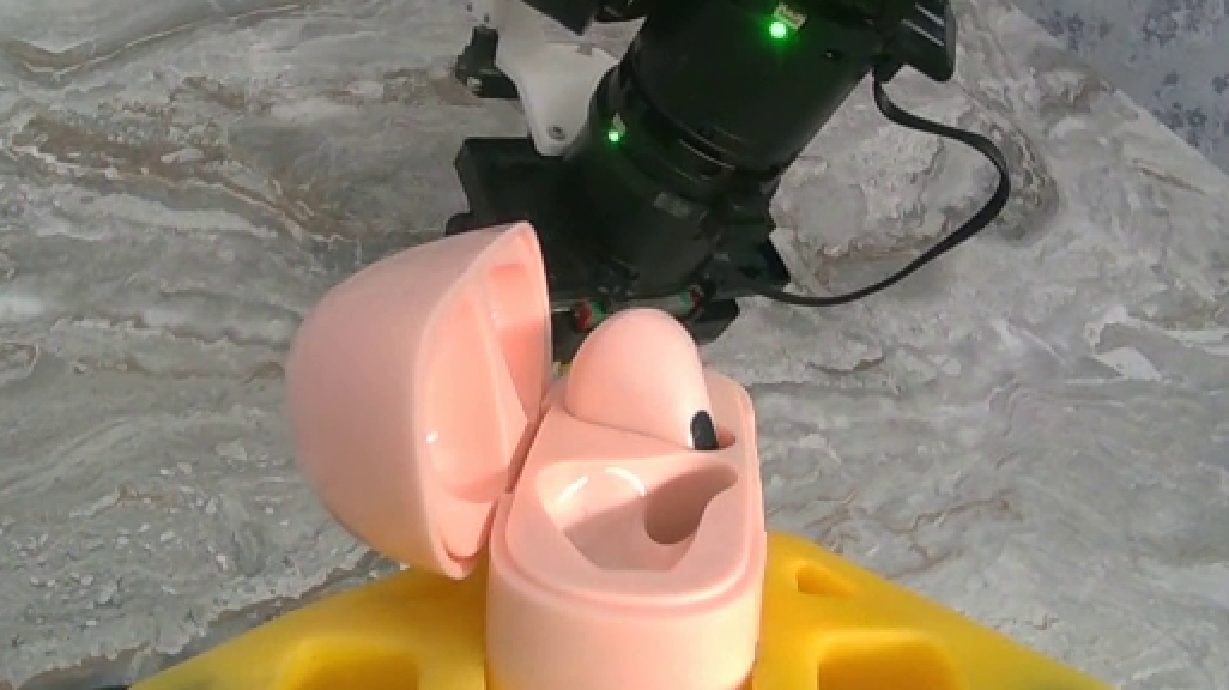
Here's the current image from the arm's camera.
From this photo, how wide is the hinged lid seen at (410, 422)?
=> Around 2.1 cm, I'd say.
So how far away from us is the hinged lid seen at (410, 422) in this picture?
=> Depth: 6.3 cm.
